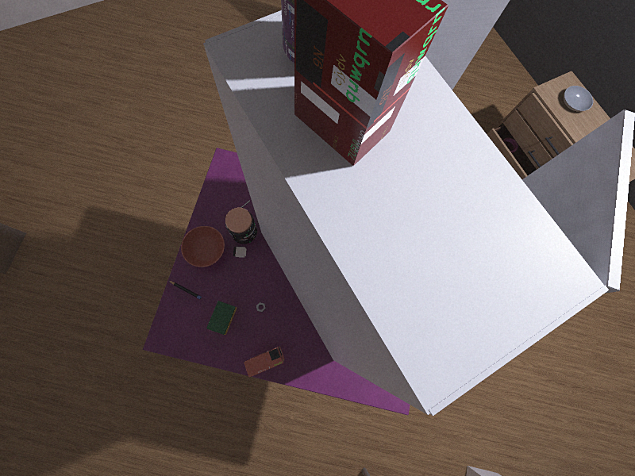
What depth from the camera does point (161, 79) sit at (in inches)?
91.82

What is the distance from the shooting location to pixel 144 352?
1.856 meters

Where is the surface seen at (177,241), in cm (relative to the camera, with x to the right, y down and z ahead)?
(-82.5, 2.1, 203.5)

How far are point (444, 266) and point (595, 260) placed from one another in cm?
18.1

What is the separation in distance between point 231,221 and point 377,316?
2.485 feet

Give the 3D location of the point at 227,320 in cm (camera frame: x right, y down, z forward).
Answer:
(-26.7, 24.3, 102.4)

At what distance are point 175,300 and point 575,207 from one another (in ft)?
3.325

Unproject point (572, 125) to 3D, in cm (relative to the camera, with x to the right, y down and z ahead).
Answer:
(121.3, -53.4, 164.3)

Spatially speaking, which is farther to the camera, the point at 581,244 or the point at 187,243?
the point at 187,243

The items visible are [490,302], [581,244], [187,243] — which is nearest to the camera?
[490,302]

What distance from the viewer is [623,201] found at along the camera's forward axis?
0.383 meters

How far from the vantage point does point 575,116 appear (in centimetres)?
165.9

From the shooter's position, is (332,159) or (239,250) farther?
(239,250)

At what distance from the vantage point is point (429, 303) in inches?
13.26

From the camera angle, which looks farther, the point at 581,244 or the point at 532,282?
the point at 581,244

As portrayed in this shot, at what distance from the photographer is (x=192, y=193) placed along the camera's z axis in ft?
6.963

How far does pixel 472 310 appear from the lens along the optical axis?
338mm

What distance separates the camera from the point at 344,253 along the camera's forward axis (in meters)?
0.345

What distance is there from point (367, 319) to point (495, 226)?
0.168 m

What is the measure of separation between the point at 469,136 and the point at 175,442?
6.529 feet

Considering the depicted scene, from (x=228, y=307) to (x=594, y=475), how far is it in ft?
7.177

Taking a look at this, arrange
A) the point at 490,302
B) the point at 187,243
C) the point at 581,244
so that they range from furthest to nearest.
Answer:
the point at 187,243 > the point at 581,244 > the point at 490,302

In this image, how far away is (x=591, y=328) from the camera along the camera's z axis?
2.054 meters
